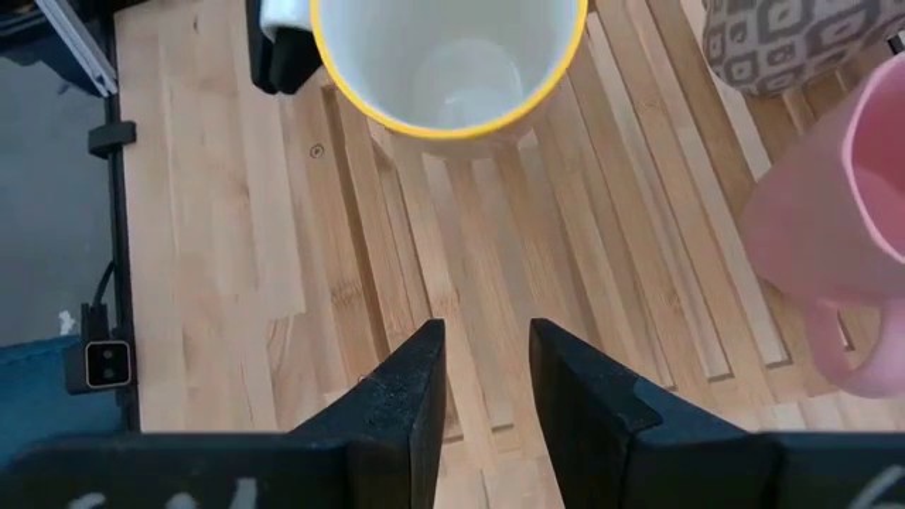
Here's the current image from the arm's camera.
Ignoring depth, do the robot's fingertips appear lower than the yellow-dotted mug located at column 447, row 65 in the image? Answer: Yes.
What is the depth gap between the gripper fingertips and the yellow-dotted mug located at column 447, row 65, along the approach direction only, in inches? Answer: Looks like 3.6 in.
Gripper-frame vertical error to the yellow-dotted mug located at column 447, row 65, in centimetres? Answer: Move the gripper 6.2 cm up.
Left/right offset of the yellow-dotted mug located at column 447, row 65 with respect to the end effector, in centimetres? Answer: Close to 1.1 cm left.
